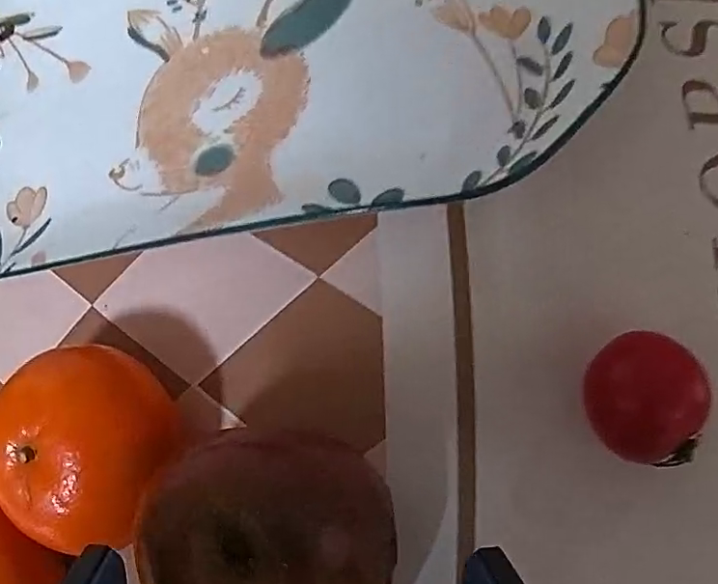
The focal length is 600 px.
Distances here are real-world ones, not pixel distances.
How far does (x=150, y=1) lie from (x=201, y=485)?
0.620 ft

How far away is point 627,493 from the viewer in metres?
0.14

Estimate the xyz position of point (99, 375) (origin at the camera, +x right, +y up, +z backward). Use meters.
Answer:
(-0.070, -0.021, -0.149)

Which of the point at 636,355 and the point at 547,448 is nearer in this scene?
the point at 636,355

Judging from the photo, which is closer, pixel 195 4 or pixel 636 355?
pixel 636 355

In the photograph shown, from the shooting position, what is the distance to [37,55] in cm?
22.1

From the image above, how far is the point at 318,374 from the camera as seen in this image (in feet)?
0.56

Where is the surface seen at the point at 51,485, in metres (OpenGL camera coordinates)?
(-0.082, -0.049, -0.137)

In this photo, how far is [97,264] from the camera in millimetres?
200

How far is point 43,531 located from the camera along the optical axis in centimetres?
13.9

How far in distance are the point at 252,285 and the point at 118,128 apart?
8.1 cm

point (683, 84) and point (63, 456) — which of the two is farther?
point (683, 84)

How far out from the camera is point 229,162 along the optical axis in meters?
0.18

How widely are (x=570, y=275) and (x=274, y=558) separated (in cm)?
10.7

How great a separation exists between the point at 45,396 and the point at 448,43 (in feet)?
0.51

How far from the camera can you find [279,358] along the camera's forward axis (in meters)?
0.17

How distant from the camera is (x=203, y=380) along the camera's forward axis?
180mm

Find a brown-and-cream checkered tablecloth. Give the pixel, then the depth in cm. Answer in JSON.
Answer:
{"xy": [296, 325], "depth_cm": 17.5}
